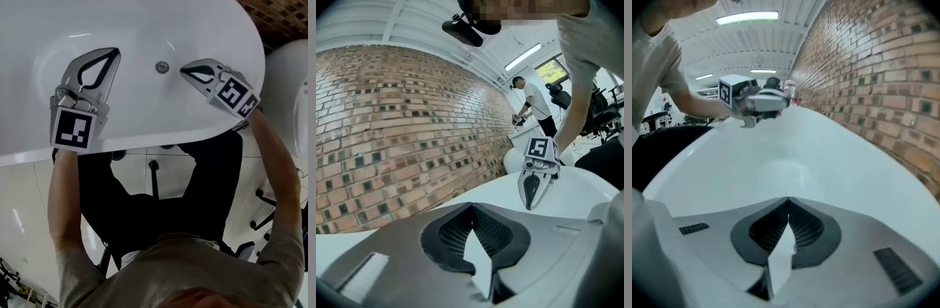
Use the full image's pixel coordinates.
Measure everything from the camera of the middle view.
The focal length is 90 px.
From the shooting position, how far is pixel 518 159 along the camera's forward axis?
0.883 m

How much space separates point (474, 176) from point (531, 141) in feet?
1.687

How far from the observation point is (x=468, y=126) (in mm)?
837

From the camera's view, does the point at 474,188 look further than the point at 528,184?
Yes

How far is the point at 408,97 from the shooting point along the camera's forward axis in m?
0.521

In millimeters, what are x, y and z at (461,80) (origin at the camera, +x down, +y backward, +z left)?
(-1062, -1103, 118)

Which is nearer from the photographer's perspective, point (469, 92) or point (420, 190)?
point (420, 190)

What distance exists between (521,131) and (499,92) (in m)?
1.831

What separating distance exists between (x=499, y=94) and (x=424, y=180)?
2829 millimetres

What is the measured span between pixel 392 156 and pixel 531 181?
0.592 metres

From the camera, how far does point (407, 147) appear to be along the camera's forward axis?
438 millimetres

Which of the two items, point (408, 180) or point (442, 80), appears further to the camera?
point (442, 80)

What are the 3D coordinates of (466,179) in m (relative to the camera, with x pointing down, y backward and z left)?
(0.178, -0.631, 0.023)

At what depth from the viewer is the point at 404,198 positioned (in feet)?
1.156

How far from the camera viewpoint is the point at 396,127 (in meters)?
0.422

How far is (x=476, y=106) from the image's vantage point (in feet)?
3.557

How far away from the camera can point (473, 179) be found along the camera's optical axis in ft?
2.188
